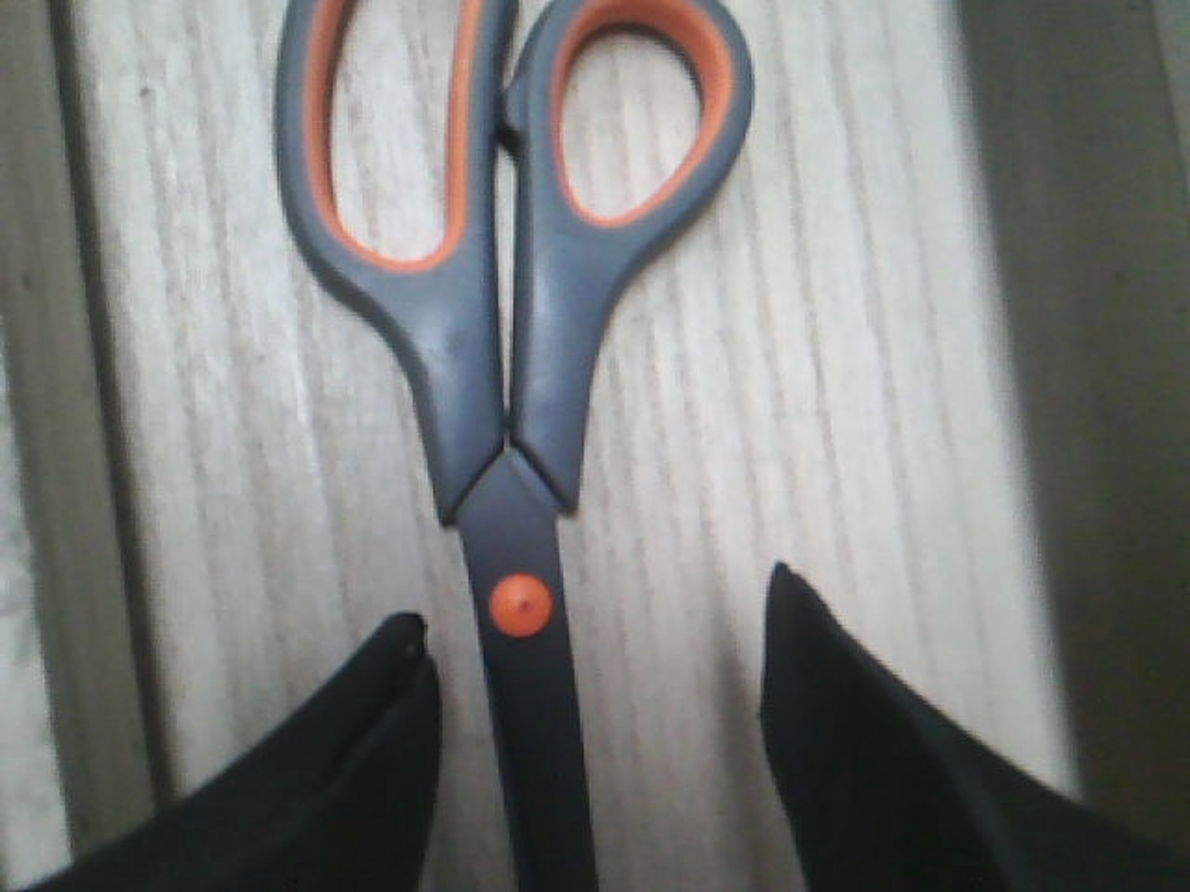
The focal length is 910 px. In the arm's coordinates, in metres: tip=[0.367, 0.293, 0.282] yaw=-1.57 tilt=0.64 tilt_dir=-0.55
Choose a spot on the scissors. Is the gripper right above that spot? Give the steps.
Scissors: pixel (506, 463)
Where the gripper would land: (543, 660)
Offset right in the image ≈ -0.006 m
Offset up in the image ≈ 0.031 m
Image right, in the arm's axes = (cos(yaw), sin(yaw)) = (cos(-1.57), sin(-1.57)) = (0.001, -1.000)
Image up, in the arm's axes = (-sin(yaw), cos(yaw)) = (1.000, 0.001)
Move = offset right × image right + offset up × image up = -0.006 × (0.001, -1.000) + 0.031 × (1.000, 0.001) = (0.031, 0.006) m
Target = tip + move = (0.367, 0.293) + (0.031, 0.006) = (0.398, 0.299) m
Distance to move = √(0.031² + 0.006²) = 0.032 m
Lined up (within 0.02 m)? 0.032 ≥ 0.02, so no
